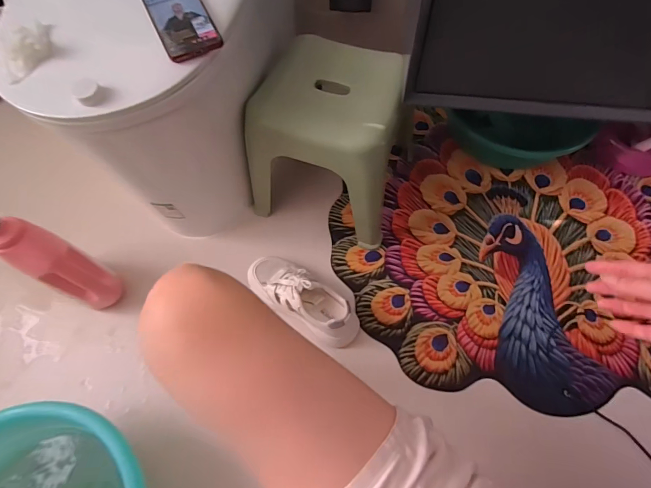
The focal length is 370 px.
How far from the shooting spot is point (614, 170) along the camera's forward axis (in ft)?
3.042

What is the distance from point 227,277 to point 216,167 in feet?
1.570

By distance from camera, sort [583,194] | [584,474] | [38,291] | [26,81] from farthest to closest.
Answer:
[38,291] > [583,194] > [584,474] > [26,81]

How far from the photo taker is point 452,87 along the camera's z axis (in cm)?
99.6

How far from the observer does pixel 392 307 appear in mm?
791

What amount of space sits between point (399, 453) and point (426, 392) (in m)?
0.407

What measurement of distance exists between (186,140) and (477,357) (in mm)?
704

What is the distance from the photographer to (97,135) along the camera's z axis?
57.7 centimetres

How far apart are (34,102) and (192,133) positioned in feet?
0.760

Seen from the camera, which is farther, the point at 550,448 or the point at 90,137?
the point at 550,448

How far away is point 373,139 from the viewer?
611 millimetres

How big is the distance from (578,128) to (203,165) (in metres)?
0.898

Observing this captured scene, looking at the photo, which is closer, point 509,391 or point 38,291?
point 509,391

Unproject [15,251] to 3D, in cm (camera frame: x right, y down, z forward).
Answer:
(-49.0, 1.1, 61.9)

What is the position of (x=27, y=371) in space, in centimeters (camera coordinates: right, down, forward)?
(-58.6, 25.0, 78.2)

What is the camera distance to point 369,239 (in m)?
0.814

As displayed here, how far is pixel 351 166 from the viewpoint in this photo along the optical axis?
628mm

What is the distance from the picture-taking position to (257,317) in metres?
0.348

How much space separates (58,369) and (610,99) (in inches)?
50.31

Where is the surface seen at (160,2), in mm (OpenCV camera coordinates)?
(-234, -346, 531)

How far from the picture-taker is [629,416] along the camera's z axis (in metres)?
0.677

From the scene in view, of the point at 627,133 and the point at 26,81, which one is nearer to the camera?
the point at 26,81

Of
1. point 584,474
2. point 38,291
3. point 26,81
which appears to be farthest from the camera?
point 38,291
